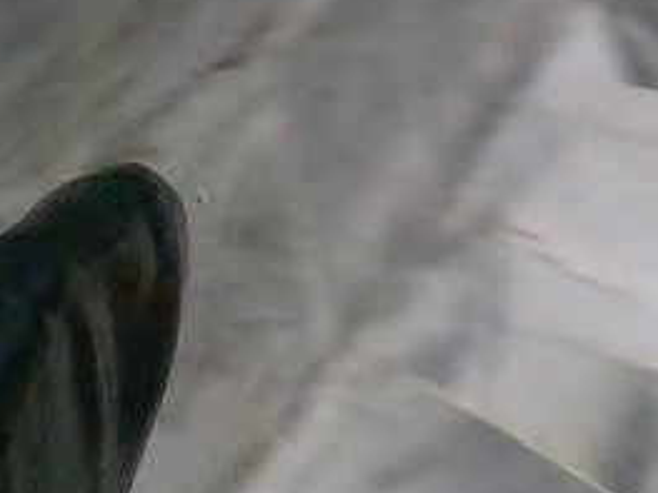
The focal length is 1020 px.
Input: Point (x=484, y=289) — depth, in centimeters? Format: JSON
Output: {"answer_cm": 91.2}
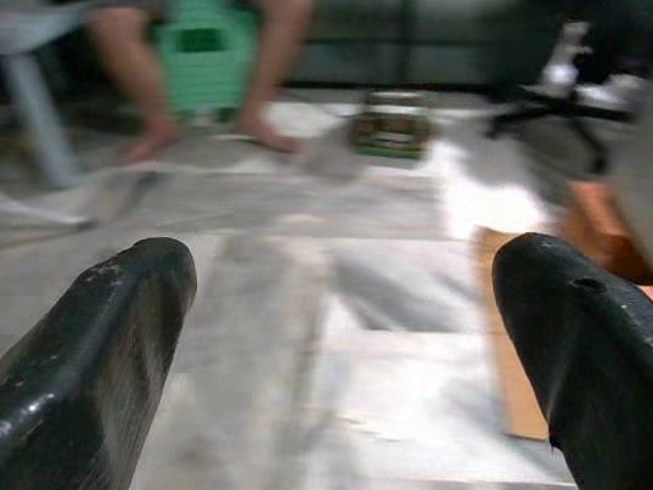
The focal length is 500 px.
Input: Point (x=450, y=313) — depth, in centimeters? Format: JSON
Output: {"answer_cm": 104.7}
